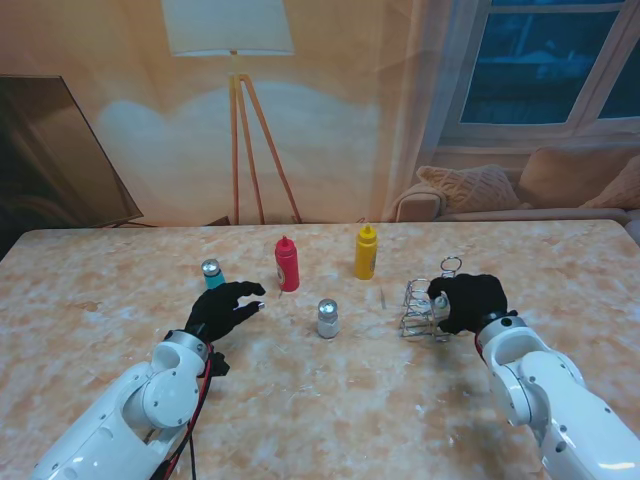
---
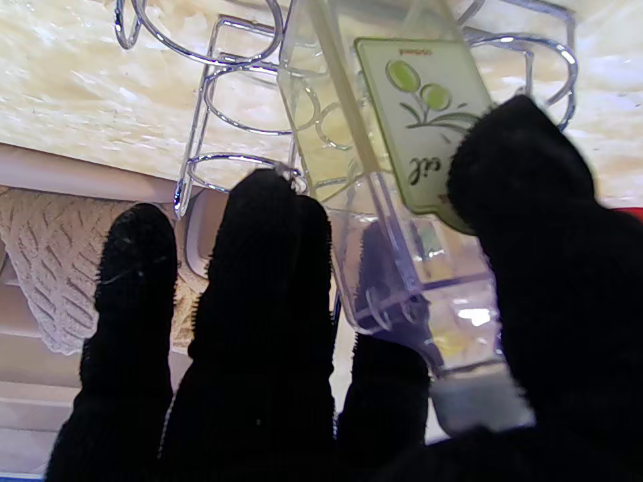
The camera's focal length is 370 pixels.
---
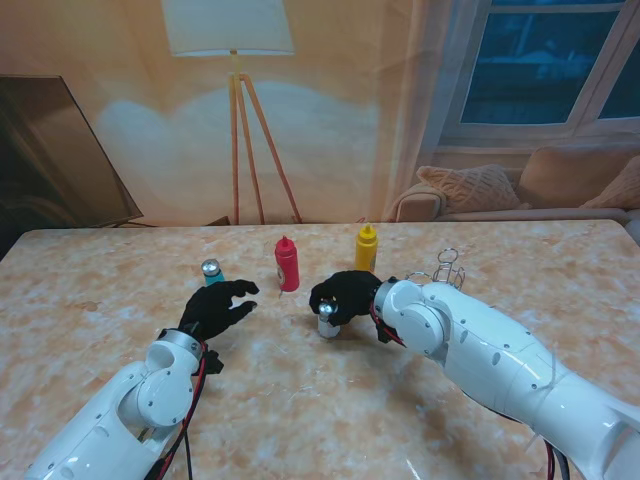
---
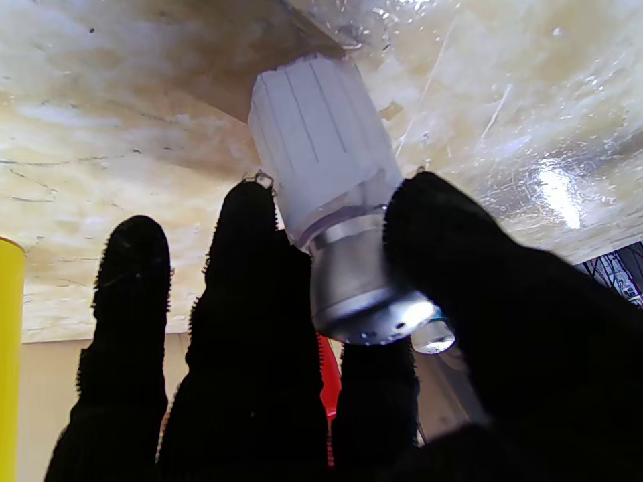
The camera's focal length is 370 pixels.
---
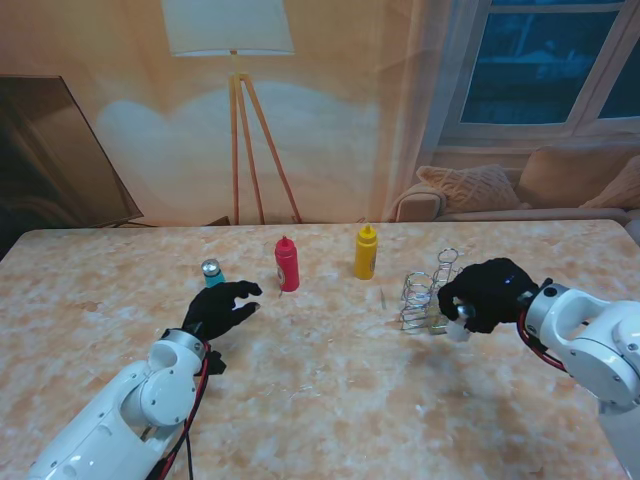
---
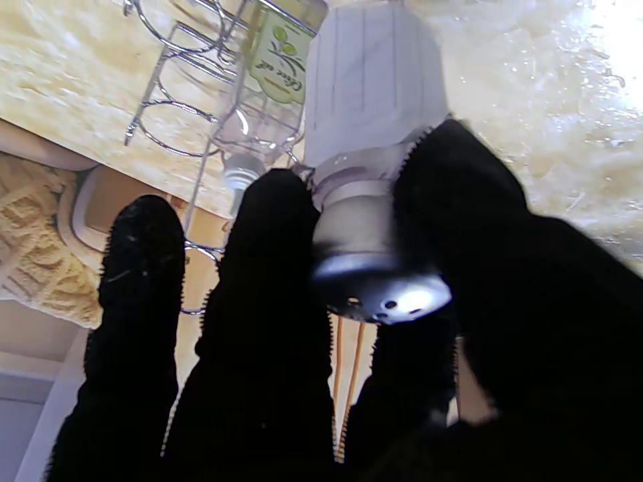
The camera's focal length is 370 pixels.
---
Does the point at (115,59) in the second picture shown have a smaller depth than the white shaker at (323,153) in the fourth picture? No
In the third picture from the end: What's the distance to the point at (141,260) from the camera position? 0.095 metres
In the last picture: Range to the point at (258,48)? 0.181 metres
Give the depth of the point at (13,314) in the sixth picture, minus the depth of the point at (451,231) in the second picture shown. 0.240 metres
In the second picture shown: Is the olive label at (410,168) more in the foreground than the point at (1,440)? Yes
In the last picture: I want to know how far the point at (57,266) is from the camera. 0.372 metres
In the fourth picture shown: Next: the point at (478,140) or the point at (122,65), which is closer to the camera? The point at (122,65)
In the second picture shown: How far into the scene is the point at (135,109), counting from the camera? 0.272 metres
